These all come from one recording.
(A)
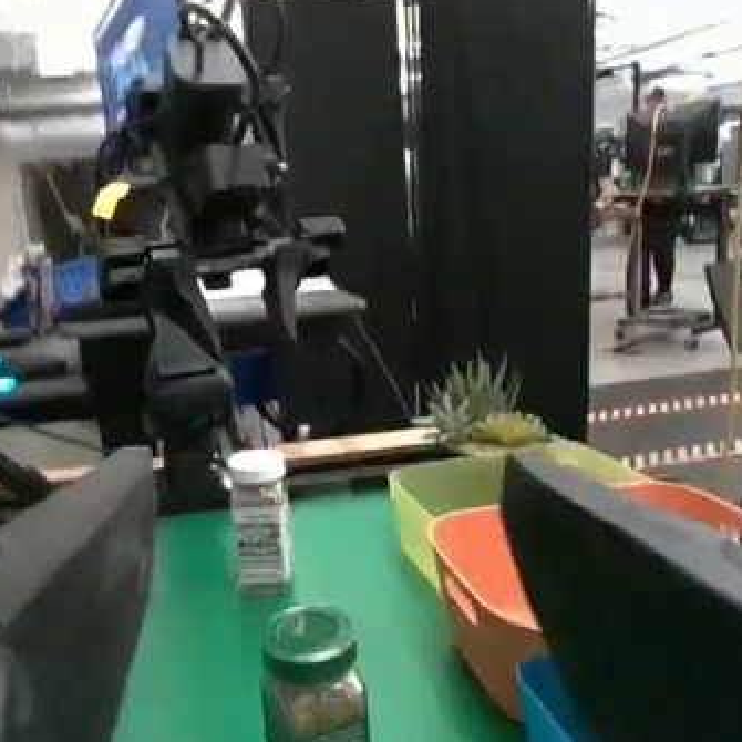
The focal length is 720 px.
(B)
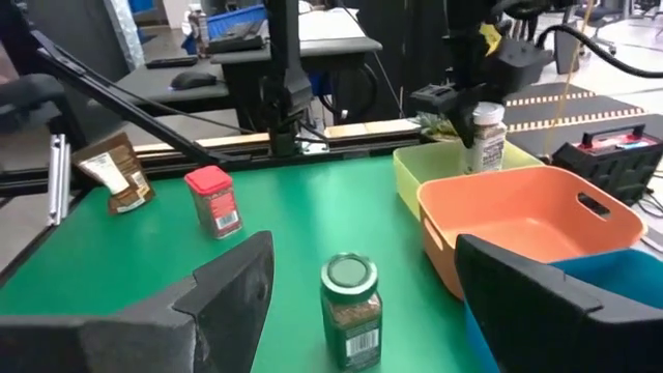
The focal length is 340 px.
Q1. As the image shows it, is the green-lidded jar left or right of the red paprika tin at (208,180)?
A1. right

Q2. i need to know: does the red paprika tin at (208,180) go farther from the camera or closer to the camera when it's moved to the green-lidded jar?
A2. closer

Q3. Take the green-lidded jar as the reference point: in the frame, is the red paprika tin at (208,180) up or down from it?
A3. up

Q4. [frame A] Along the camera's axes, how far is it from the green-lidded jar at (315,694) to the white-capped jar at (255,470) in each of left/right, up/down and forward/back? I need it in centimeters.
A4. left by 3 / up by 6 / forward by 24

